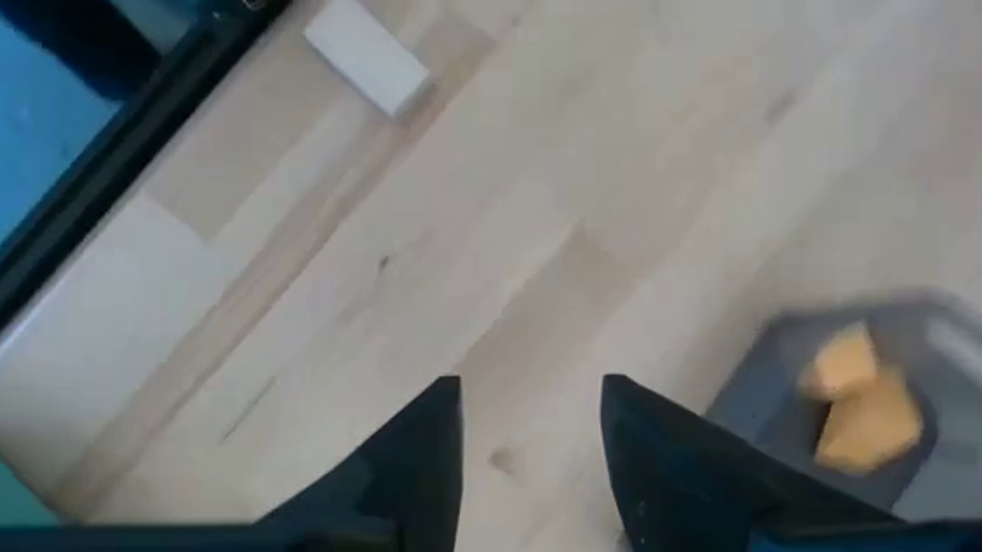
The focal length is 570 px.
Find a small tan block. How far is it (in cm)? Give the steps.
Pixel: (874, 424)
Endpoints: (817, 459), (912, 400)
Span in the image = √((912 − 817)² + (459 − 400)²) = 112 px
Physical span ≈ 5.6 cm
Depth = focal length × physical span / span in the image = 570 × 5.6 / 112 = 28.5 cm
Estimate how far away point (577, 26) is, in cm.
30.1
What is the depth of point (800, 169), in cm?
31.1
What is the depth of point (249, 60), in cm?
29.1
